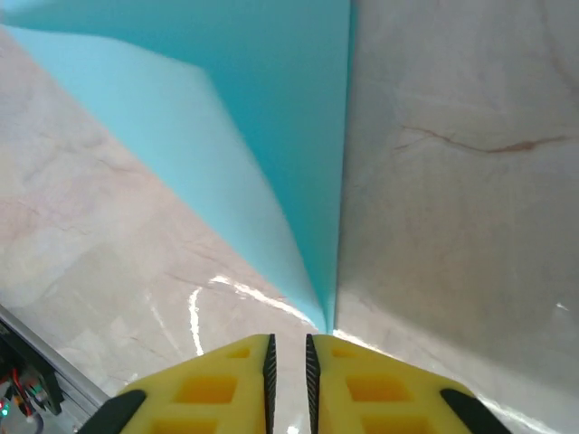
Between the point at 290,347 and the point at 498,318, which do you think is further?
the point at 290,347

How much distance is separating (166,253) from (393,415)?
119mm

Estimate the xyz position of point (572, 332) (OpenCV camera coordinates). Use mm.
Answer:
(62, 25, 76)

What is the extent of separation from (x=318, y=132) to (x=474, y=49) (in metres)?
0.037

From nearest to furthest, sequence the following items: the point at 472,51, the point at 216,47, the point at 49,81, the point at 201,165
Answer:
the point at 472,51 < the point at 216,47 < the point at 201,165 < the point at 49,81

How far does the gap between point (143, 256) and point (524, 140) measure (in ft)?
0.495

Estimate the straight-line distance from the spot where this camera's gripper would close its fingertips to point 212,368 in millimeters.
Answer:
28

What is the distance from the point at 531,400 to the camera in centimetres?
8.7

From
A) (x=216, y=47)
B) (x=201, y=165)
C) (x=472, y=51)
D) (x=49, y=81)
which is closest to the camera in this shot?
(x=472, y=51)

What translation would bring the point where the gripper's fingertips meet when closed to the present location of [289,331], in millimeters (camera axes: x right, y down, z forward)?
(0, 5, 34)

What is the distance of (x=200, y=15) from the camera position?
94 mm

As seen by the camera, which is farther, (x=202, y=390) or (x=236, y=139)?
(x=236, y=139)

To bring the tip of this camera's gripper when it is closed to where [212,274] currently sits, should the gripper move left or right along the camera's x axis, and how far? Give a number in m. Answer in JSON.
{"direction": "left", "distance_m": 0.030}

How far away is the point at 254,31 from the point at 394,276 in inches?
2.85

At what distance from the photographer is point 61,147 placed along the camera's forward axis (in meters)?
0.168

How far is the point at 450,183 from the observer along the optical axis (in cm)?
7.8

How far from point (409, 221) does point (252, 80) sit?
54mm

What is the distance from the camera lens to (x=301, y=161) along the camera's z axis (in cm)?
9.5

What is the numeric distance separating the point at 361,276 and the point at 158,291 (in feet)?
0.352

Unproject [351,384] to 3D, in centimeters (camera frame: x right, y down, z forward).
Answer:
(1.3, 3.2, 6.8)

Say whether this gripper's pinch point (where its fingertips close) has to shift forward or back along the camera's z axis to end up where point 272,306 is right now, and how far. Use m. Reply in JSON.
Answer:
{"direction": "forward", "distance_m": 0.034}

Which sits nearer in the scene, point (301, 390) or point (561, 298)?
point (561, 298)

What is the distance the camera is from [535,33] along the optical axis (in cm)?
6.1

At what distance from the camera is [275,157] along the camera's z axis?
3.91 inches

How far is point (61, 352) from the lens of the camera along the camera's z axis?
11.89 inches

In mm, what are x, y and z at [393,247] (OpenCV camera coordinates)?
(28, 7, 92)

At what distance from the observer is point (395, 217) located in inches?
3.48
